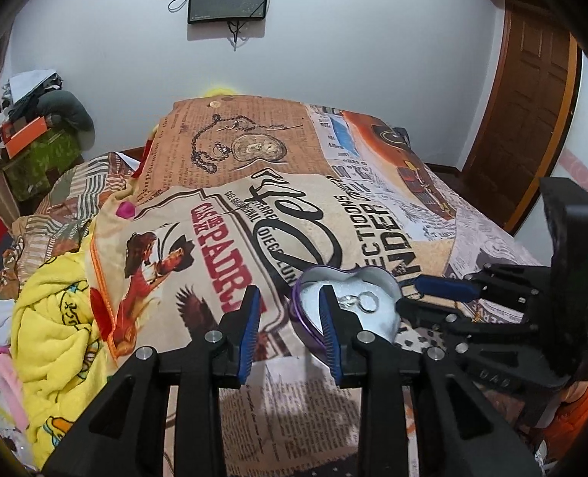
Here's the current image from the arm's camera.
(1) Point to a printed newspaper-style blanket.
Solution: <328, 216>
(2) Would you say the spot at <127, 158> sits under 100 cm away from the camera? Write 1 for yes and 0 for no.
Solution: 1
(3) Compare the spot at <112, 237> with the spot at <296, 235>: which one is closer to the camera?
Solution: The spot at <296, 235>.
